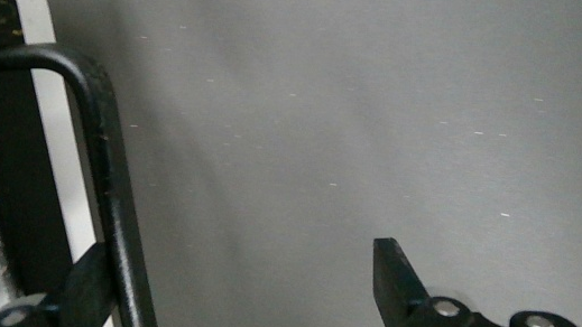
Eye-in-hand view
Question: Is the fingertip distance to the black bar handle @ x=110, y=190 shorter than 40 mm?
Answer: No.

